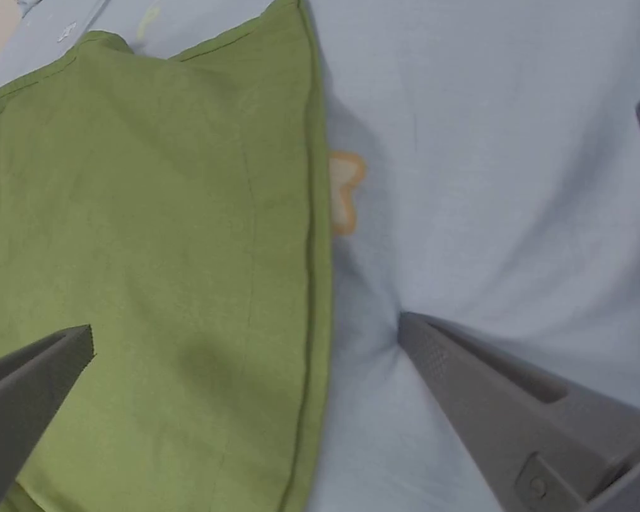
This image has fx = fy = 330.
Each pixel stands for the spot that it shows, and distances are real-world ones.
The distance of the spot at pixel [36, 93] from the spot at pixel [59, 18] is about 11.1 inches.
The photo places the spot at pixel [14, 336] at a depth of 5.5 inches.
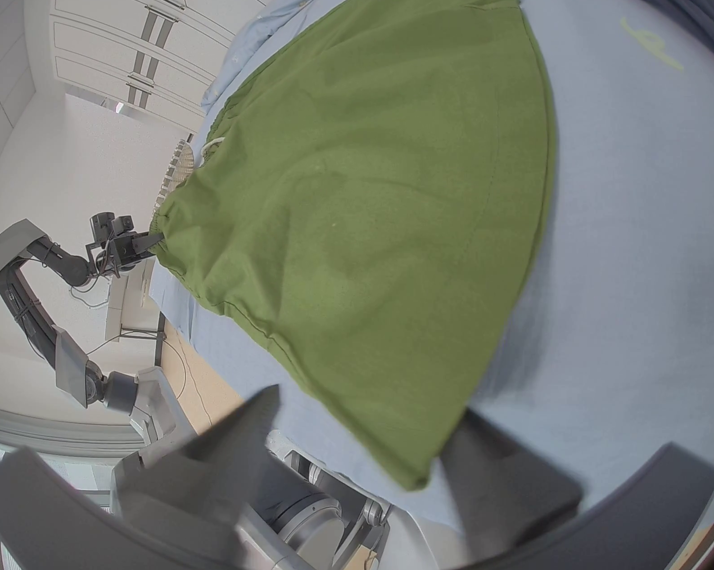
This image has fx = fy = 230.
The distance of the spot at pixel [130, 313] from the spot at pixel [379, 119] is about 131.9 inches.
The photo places the spot at pixel [490, 384] at a depth of 2.9 inches.
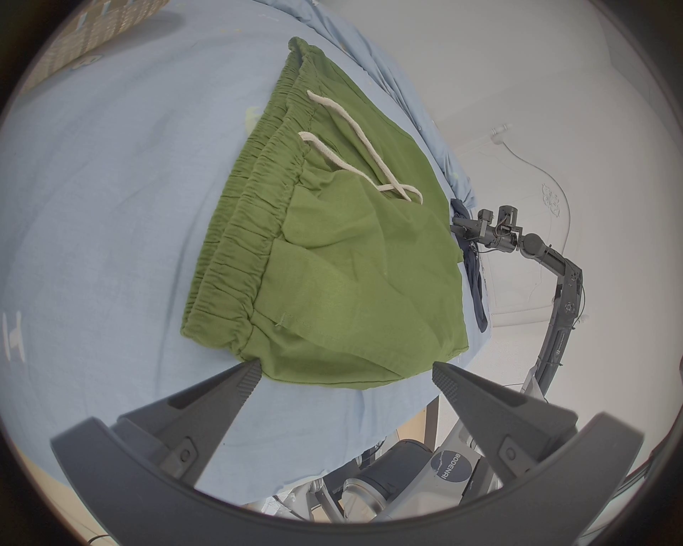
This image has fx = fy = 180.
The distance of the spot at pixel [266, 144] from the spot at pixel [283, 209] is about 2.2 inches.
The photo places the spot at pixel [313, 305] at a depth of 4.4 inches.
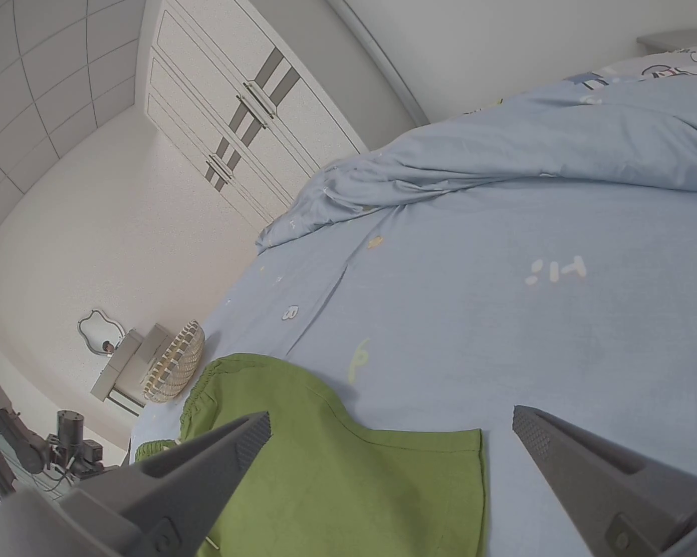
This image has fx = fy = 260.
The distance of the spot at pixel [433, 223] from the spot at pixel [501, 214] is about 4.3 inches.
The photo places the spot at pixel [476, 325] at a depth of 7.7 inches.
